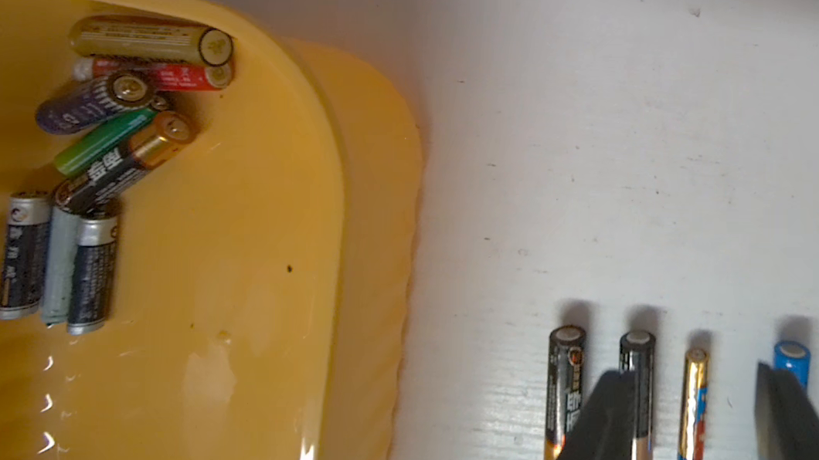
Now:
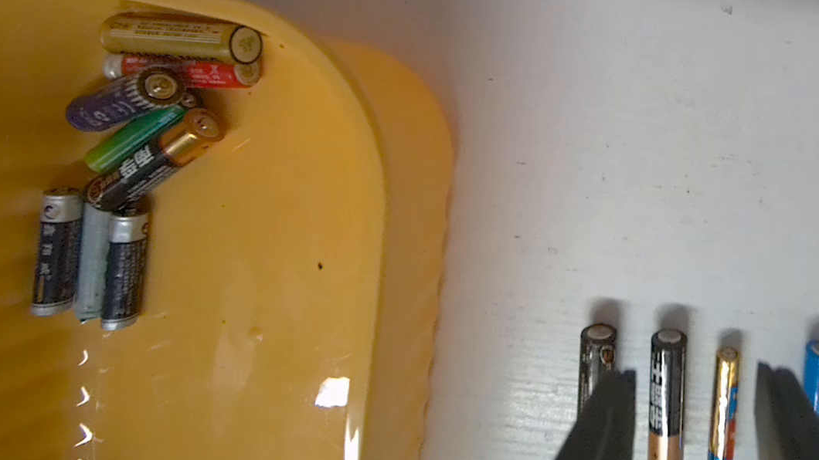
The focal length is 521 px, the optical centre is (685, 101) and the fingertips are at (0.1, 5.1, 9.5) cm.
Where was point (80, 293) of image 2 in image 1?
[47, 297]
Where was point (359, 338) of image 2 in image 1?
[318, 339]
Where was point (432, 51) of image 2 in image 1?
[403, 54]
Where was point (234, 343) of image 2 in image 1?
[202, 347]
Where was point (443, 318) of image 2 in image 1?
[413, 321]
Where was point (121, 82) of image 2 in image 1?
[90, 84]
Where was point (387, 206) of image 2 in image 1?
[345, 203]
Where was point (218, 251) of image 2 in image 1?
[187, 254]
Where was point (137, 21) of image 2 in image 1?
[107, 23]
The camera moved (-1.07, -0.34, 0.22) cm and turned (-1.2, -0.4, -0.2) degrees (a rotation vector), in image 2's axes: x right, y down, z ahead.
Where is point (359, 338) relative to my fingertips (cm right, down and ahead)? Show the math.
Match in image 1: (318, 339)
Lens distortion: small
Without the rotation = (318, 339) rotated by (1.2, 0.4, 0.2) degrees = (326, 324)
Shift in x = 326 − 359 = -33 px
Pixels from centre = 326 − 685 = -359 px
Depth = (focal length × move right − pixels from centre × move ahead) / shift = (521 × (-1.07) − (-359) × 0.22) / (-33) = (-557.47 − (-78.98)) / (-33) = -478.49 / (-33) = 14.5 cm
Right of the camera ≈ -9.1 cm
Down from the camera ≈ 6.2 cm
Offset = (right, down, depth) − fingertips = (-9.1, 6.2, 14.5) − (0.1, 5.1, 9.5) = (-9.2, 1.1, 5.0) cm
Would the fingertips close on that exact spot? no
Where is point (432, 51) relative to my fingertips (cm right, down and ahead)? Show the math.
Match in image 1: (403, 54)
Lens distortion: small
Without the rotation = (403, 54) rotated by (1.2, 0.4, 0.2) degrees = (407, 42)
Shift in x = 407 − 432 = -25 px
Pixels from centre = 407 − 685 = -278 px
Depth = (focal length × move right − pixels from centre × move ahead) / shift = (521 × (-1.07) − (-278) × 0.22) / (-25) = (-557.47 − (-61.16)) / (-25) = -496.31 / (-25) = 19.9 cm
Right of the camera = (x − centre x) × depth / focal length = (432 − 685) × 19.9 / 521 = -9.7 cm
Down from the camera = (y − centre y) × depth / focal length = (51 − 101) × 19.9 / 521 = -1.9 cm
Offset = (right, down, depth) − fingertips = (-9.7, -1.9, 19.9) − (0.1, 5.1, 9.5) = (-9.8, -7.0, 10.4) cm
Would the fingertips close on that exact spot? no
